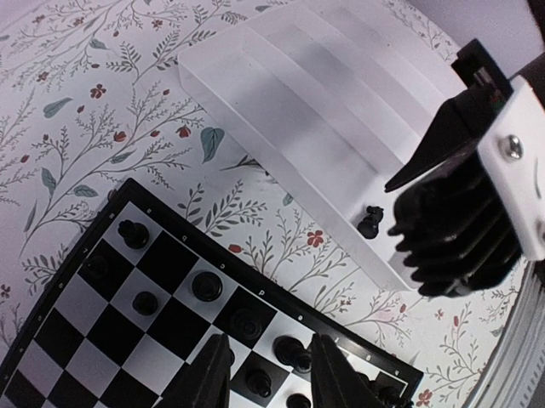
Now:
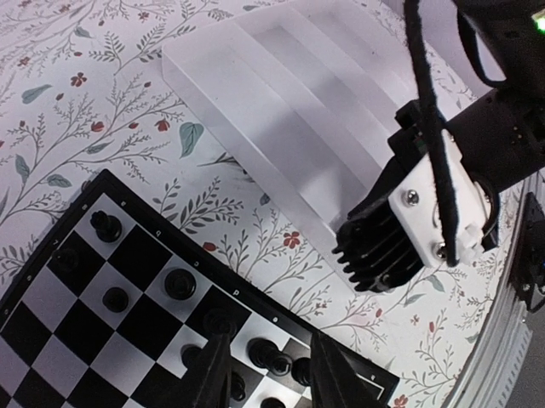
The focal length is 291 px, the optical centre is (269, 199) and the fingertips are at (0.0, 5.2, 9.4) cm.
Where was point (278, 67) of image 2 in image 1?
[294, 68]
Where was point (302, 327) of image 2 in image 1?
[327, 324]
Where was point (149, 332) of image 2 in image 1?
[178, 333]
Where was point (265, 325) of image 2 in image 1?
[290, 323]
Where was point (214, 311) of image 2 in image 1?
[240, 311]
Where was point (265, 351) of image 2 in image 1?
[289, 349]
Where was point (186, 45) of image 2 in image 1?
[201, 51]
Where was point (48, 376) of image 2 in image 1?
[81, 377]
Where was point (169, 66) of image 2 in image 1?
[186, 73]
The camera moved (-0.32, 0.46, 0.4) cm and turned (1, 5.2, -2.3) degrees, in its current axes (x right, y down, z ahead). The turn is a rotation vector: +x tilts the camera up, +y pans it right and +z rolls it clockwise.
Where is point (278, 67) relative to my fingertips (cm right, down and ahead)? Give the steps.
In image 1: (294, 68)
Lens distortion: small
Corrected for the turn = (294, 68) rotated by (-1, -5.2, 2.3) degrees = (273, 75)
Shift in y = 75 - 67 = 8 px, too small to triangulate
Depth by eye ≈ 24.1 cm
Right of the camera ≈ 0.8 cm
Down from the camera ≈ -11.8 cm
Offset = (right, down, depth) - fingertips = (0.8, -11.8, 24.1) - (0.0, 5.2, 9.4) = (0.8, -17.0, 14.7) cm
If I closed now, would that point be between the fingertips? no
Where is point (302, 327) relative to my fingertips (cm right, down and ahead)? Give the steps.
In image 1: (327, 324)
Lens distortion: too large to triangulate
Depth by eye ≈ 18.4 cm
Right of the camera ≈ 2.2 cm
Down from the camera ≈ 8.7 cm
Offset = (right, down, depth) - fingertips = (2.2, 8.7, 18.4) - (0.0, 5.2, 9.4) = (2.2, 3.5, 9.0) cm
If I closed now, would that point be between the fingertips? no
